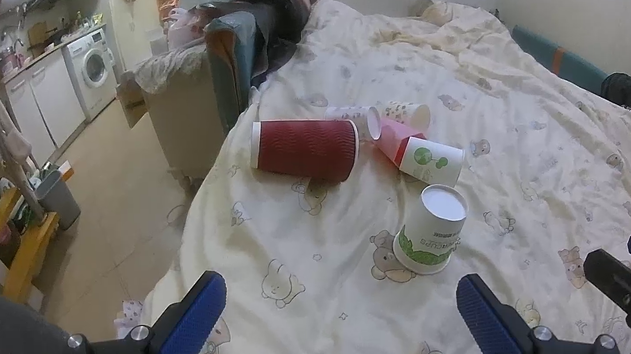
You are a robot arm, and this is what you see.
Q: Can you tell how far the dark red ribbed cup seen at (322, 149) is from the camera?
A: 33.0 cm
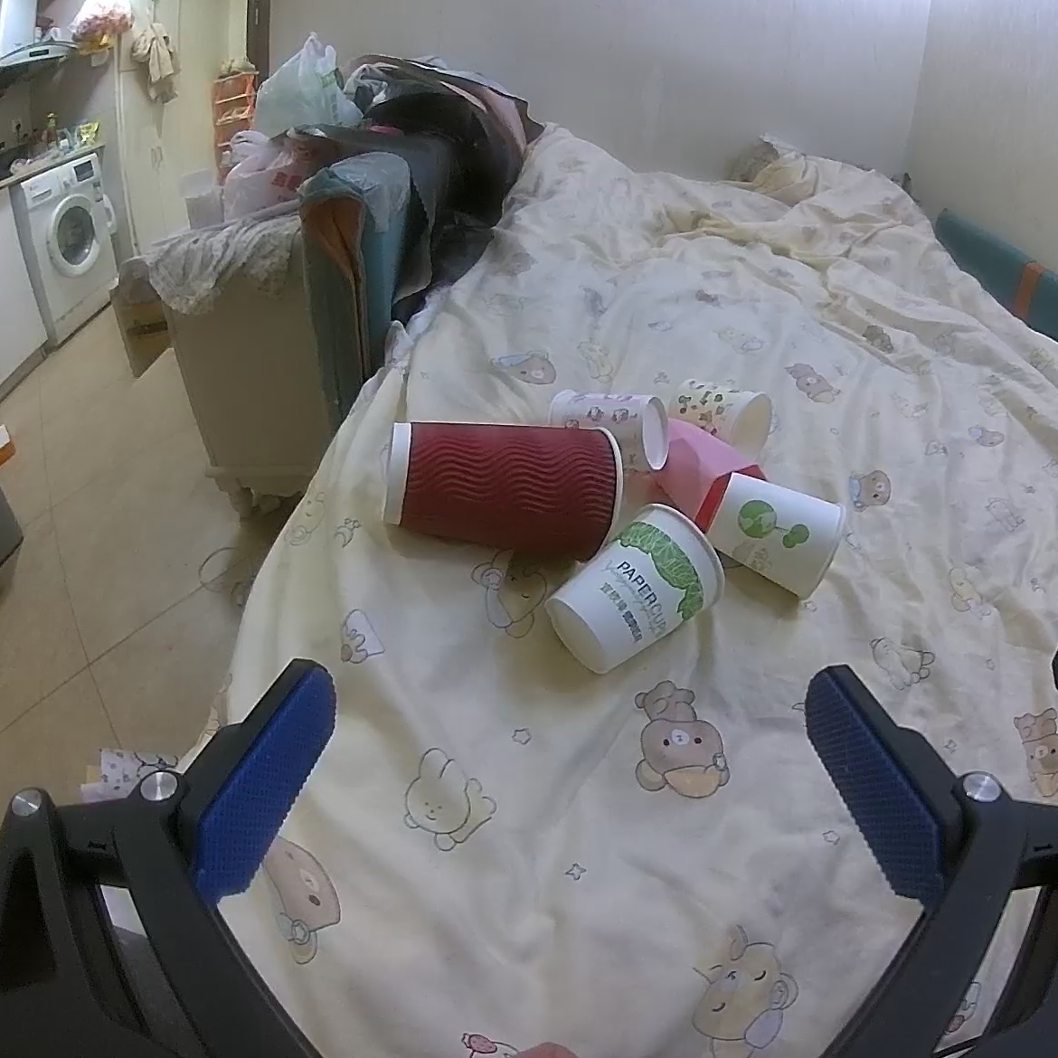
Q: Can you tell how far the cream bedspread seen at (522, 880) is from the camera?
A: 20.1 cm
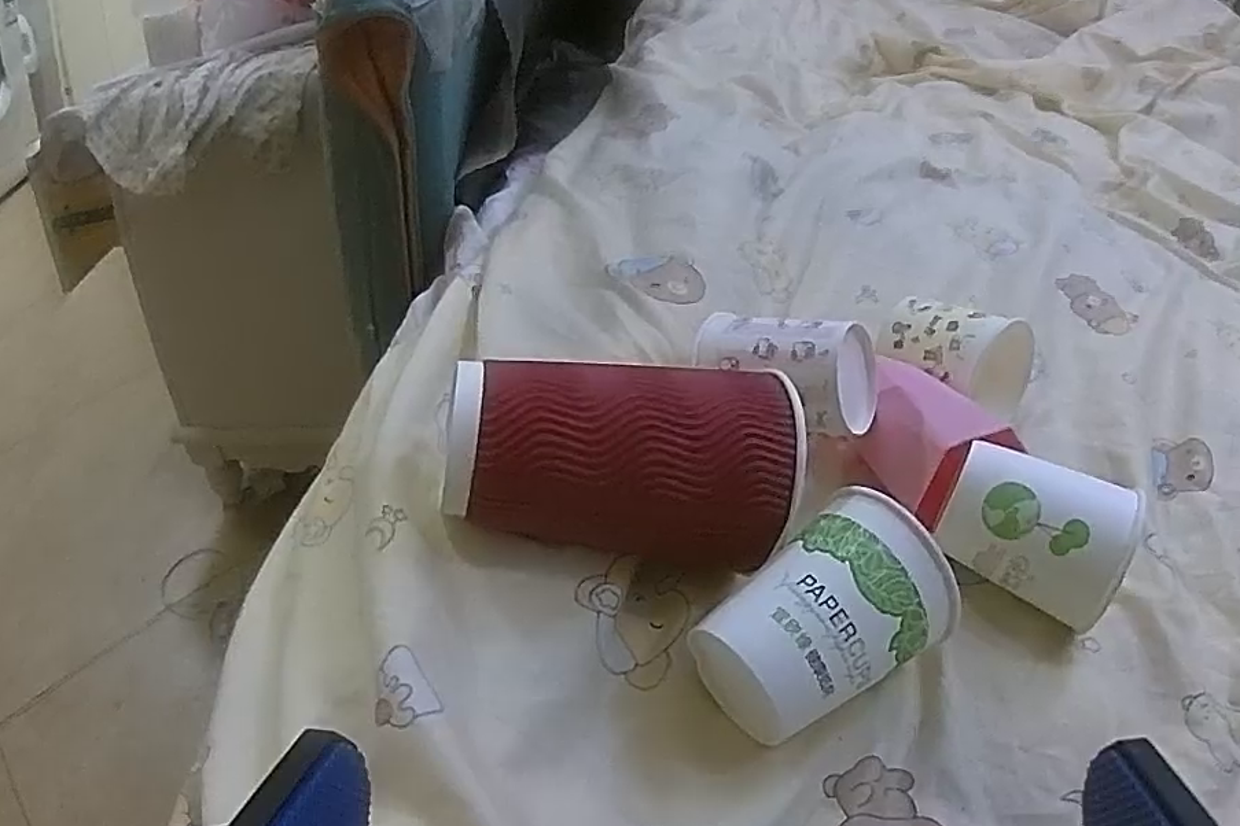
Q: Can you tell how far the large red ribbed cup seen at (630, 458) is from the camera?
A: 30.5 cm
